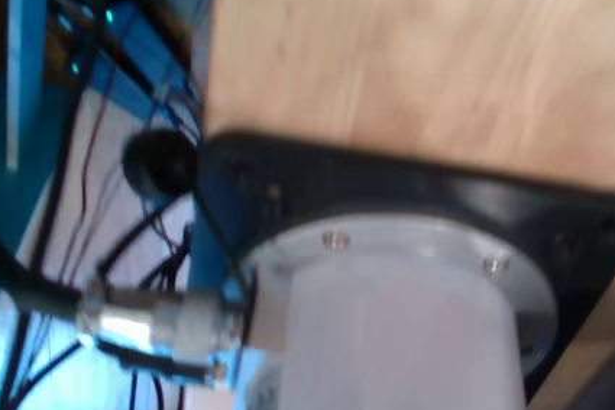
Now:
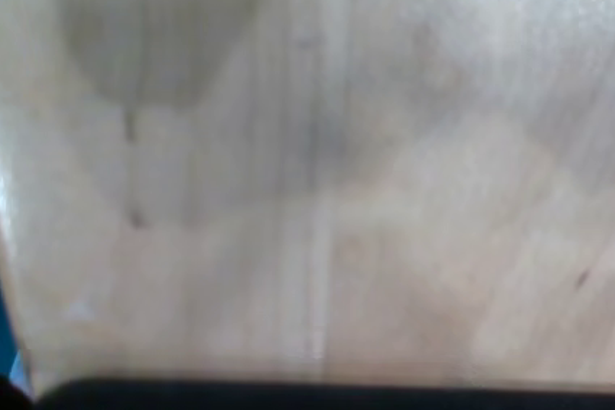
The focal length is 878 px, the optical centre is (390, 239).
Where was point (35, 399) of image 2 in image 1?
[209, 135]
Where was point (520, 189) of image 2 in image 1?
[451, 56]
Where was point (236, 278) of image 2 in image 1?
[317, 86]
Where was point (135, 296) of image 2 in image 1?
[269, 90]
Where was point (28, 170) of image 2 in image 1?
[238, 24]
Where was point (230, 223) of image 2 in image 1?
[320, 59]
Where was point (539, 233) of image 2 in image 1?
[458, 79]
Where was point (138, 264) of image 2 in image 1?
[274, 74]
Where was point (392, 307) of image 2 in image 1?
[387, 110]
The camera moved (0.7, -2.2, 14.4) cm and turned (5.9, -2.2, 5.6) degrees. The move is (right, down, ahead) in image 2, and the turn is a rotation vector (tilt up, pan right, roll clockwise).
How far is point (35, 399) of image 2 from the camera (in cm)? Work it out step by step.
Same point in image 1: (209, 135)
Lens distortion: small
With the camera's turn undone = (209, 135) rotated by (-5.9, 2.2, -5.6) degrees = (240, 242)
Parallax in x = 240 - 35 = 205 px
Pixels from centre = 240 - 390 = -150 px
Depth = (focal length × move right - pixels from centre × move ahead) / parallax = (878 × 0.7 - (-150) × 14.4) / 205 = (614.6 - (-2160)) / 205 = 2774.6 / 205 = 13.5 cm
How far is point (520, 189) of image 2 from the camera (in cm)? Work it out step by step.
Same point in image 1: (451, 56)
Lens distortion: small
With the camera's turn undone = (451, 56) rotated by (-5.9, 2.2, -5.6) degrees = (470, 142)
Parallax in x = 470 - 520 = -50 px
Pixels from centre = 470 - 390 = 80 px
Depth = (focal length × move right - pixels from centre × move ahead) / parallax = (878 × 0.7 - 80 × 14.4) / (-50) = (614.6 - 1152) / (-50) = -537.4 / (-50) = 10.7 cm
